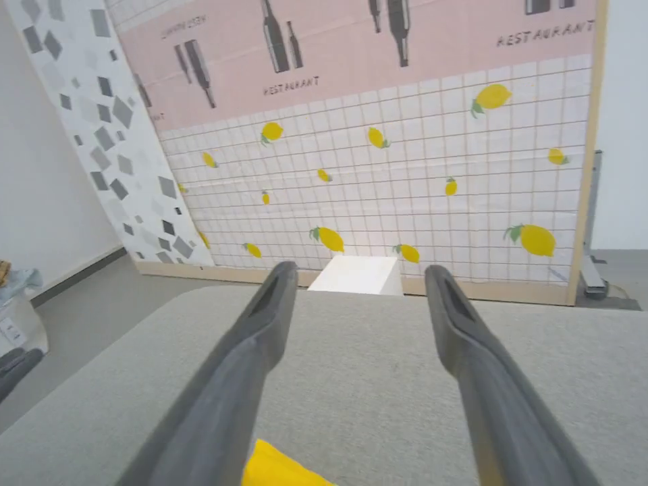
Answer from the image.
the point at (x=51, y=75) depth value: 1310 mm.
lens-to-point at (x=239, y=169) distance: 1125 mm.
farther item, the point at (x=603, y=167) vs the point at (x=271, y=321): The point at (x=603, y=167).
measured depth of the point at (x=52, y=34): 1199 mm.
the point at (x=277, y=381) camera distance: 379 mm.
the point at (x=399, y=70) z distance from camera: 769 mm.
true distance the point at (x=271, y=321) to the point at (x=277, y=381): 330 mm.
